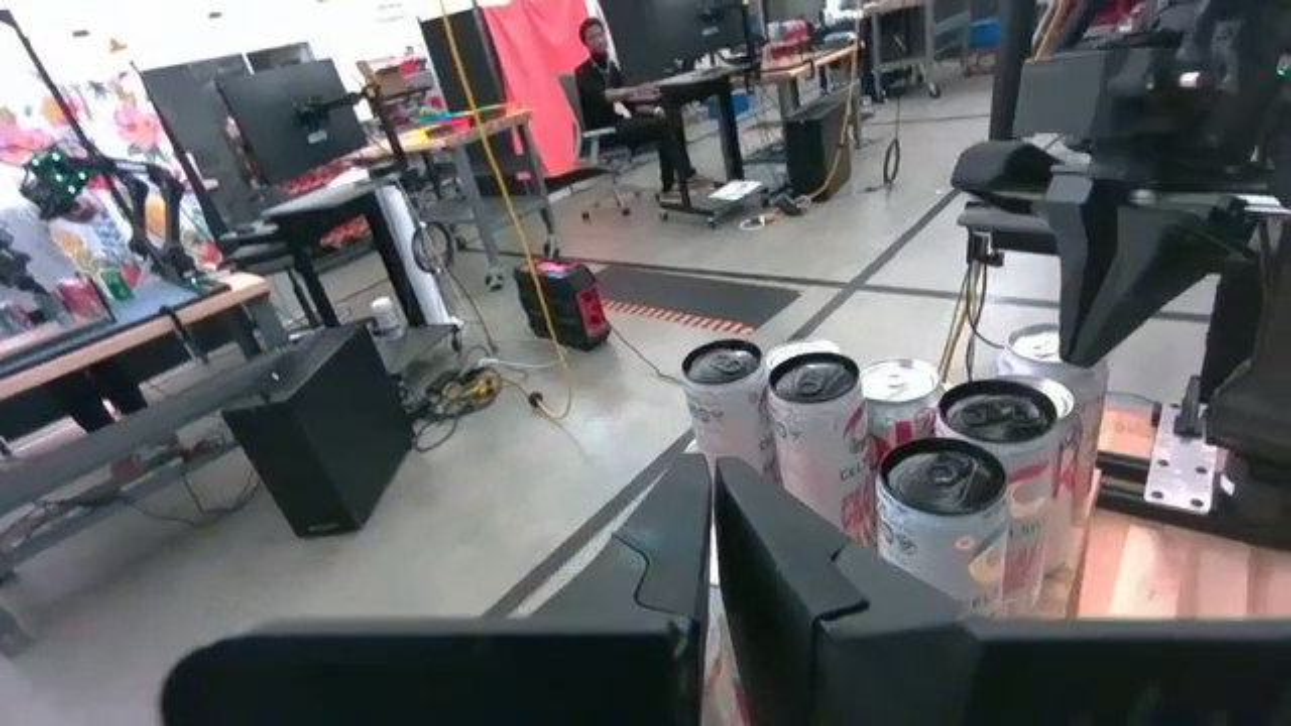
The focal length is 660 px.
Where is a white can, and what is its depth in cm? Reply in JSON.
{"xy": [817, 402], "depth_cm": 37.2}
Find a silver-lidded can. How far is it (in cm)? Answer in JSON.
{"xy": [898, 380], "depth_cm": 42.5}
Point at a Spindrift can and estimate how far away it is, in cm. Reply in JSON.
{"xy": [997, 414], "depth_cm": 32.7}
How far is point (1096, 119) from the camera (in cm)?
25.1
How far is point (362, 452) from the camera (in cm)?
236.9
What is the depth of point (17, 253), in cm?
224.2
